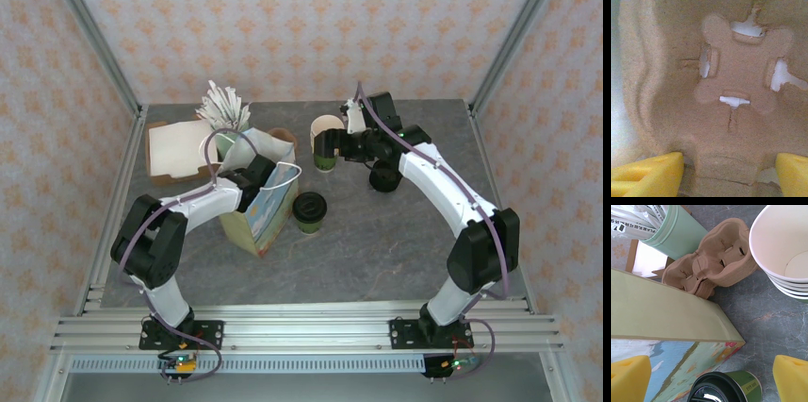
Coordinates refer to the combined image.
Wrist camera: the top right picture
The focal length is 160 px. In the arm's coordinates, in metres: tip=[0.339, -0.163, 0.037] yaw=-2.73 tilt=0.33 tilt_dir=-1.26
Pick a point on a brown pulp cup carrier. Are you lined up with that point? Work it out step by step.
Brown pulp cup carrier: pixel (738, 82)
Where the gripper would land: (729, 158)
Offset right in the picture ≈ 0.007 m
Offset up in the picture ≈ 0.044 m
Picture right, in the arm's axes = (cos(yaw), sin(yaw)) = (cos(-2.73), sin(-2.73)) = (-0.916, -0.400)
Picture up, in the arm's axes = (-sin(yaw), cos(yaw)) = (0.400, -0.916)
Move = offset right × picture right + offset up × picture up = 0.007 × (-0.916, -0.400) + 0.044 × (0.400, -0.916) = (0.011, -0.043) m
Target = tip + move = (0.339, -0.163) + (0.011, -0.043) = (0.350, -0.206) m
Length of the move = √(0.011² + (-0.043)²) = 0.044 m
Lined up (within 0.02 m)? 0.044 ≥ 0.02, so no
